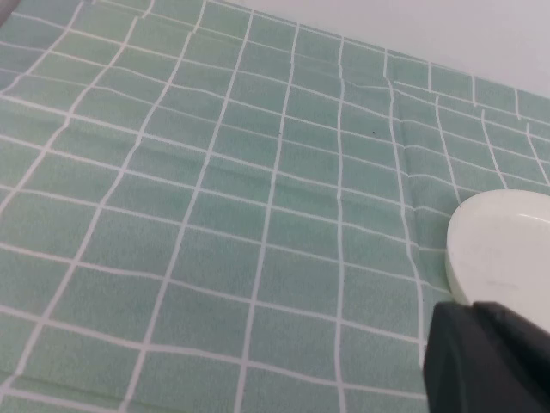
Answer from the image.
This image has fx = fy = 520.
Q1. Let me check the distance from the surface at 391,138 to the surface at 83,280.
A1. 10.1 inches

Q2. Are the camera and the surface at 83,280 more than 5.2 inches apart? Yes or no?
A2. yes

Q3. Tell me the distance between the camera and the surface at 331,252.
A3. 12.2 inches

Q4. Please give distance of the surface at 193,22 from the surface at 320,270.
A4. 10.5 inches

